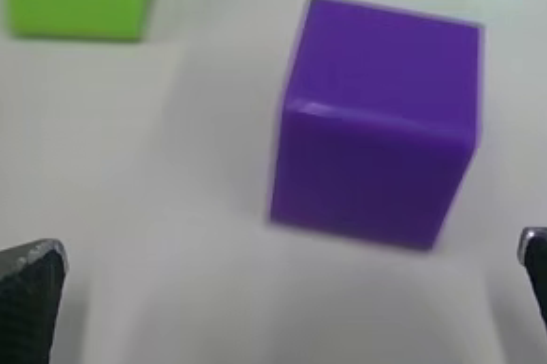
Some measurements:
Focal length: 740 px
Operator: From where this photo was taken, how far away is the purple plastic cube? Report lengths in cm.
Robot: 10.8 centimeters.
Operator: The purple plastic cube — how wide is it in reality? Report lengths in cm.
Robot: 2.9 centimeters.
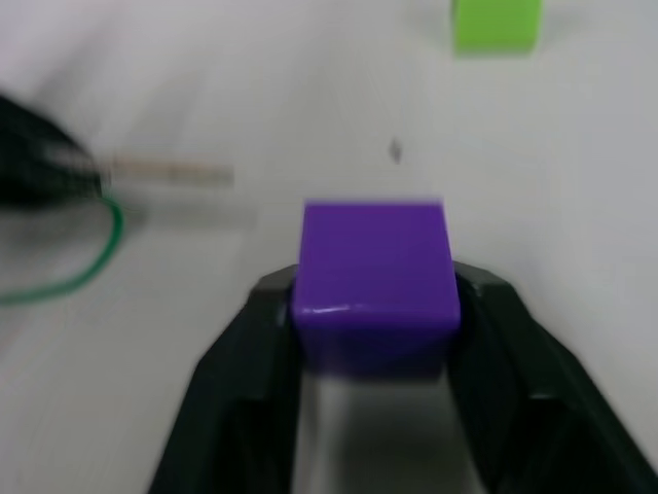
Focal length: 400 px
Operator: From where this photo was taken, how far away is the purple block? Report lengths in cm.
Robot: 7.6 centimeters.
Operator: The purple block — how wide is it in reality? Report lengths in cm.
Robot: 3.0 centimeters.
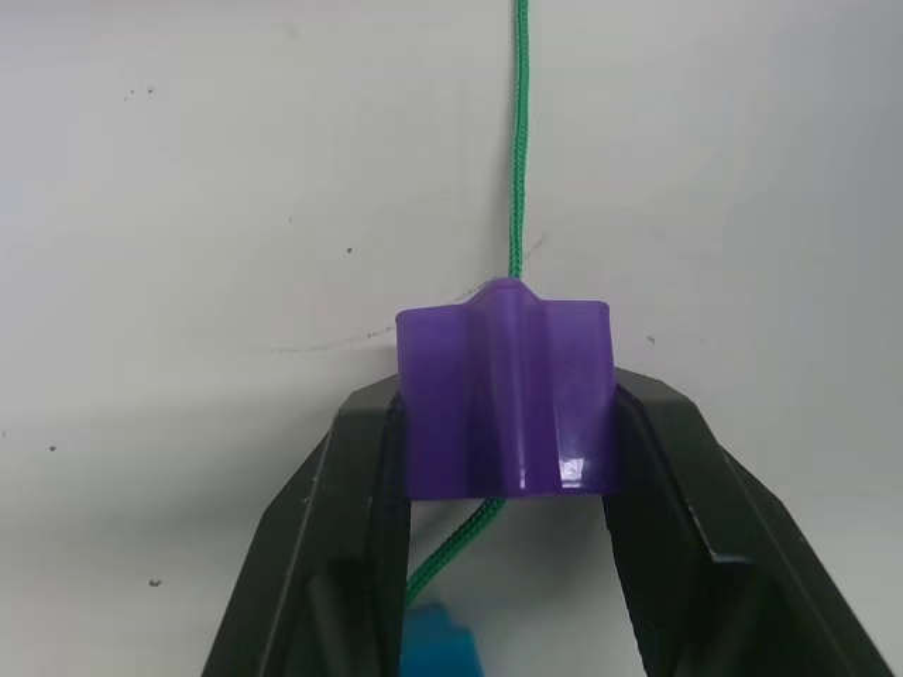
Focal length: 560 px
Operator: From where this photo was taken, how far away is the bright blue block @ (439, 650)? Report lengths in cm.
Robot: 8.5 centimeters.
